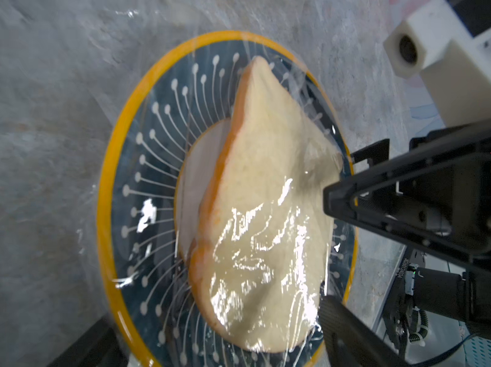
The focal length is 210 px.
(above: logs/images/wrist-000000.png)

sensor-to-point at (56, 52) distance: 9 cm
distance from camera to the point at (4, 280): 8 cm
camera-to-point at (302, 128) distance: 14 cm
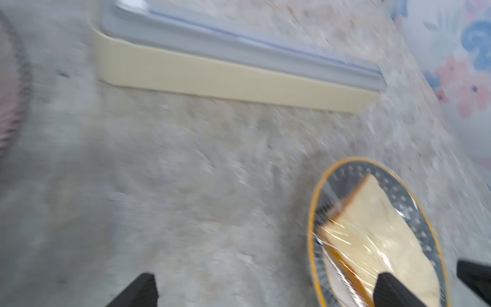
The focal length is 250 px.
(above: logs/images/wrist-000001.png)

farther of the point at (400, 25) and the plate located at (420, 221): The point at (400, 25)
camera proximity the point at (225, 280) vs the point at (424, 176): The point at (225, 280)
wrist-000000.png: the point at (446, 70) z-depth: 14 cm
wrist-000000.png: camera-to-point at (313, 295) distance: 13 cm
